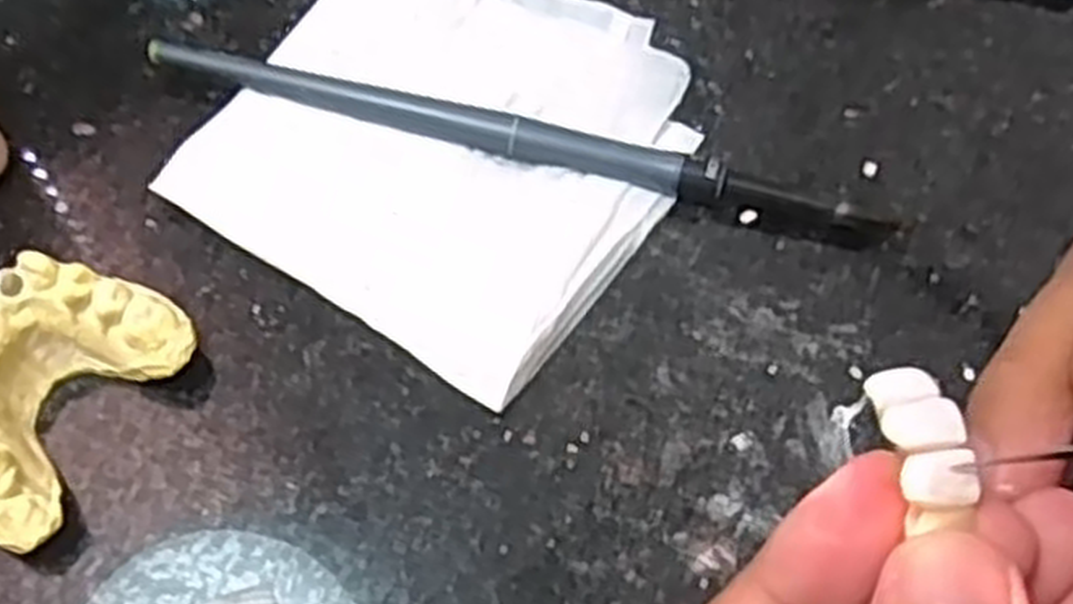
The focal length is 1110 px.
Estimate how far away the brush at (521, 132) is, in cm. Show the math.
Edge pixels: (151, 42), (890, 236)
Physical size across the view ≈ 16.6 cm
Size in pixels = √((890 − 151)² + (236 − 42)²) = 764 px
Distance = focal length × physical size ÷ size in pixels = 1110 × 16.6 ÷ 764 = 24.1 cm
